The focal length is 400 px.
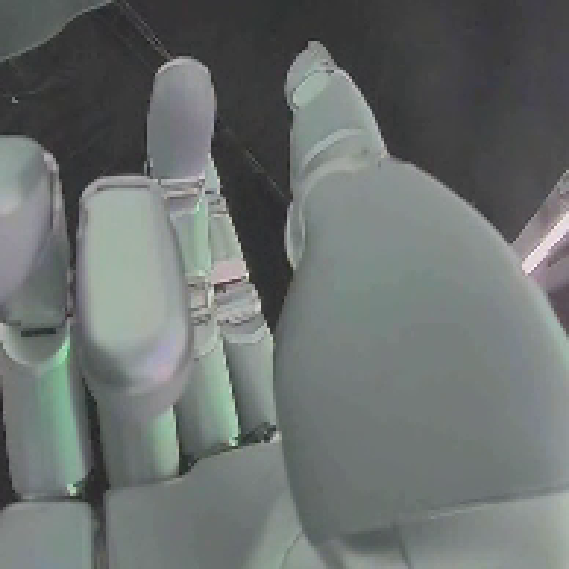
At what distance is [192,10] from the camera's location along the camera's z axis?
0.83 metres

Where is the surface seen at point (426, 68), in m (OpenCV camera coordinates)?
(0.396, -0.473, 0.981)

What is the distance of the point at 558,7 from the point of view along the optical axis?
878 millimetres

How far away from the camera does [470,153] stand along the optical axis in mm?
1107

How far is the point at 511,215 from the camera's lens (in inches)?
48.14

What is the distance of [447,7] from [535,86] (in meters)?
0.37

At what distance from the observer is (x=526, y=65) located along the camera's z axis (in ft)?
3.18

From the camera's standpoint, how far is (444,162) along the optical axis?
111.9 centimetres

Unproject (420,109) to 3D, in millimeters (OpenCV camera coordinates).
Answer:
(391, -394, 1037)

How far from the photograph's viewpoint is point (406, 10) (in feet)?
2.96

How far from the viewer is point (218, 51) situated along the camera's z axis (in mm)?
891

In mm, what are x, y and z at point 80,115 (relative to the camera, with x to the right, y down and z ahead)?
(-391, -243, 665)

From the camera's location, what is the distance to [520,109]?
40.75 inches
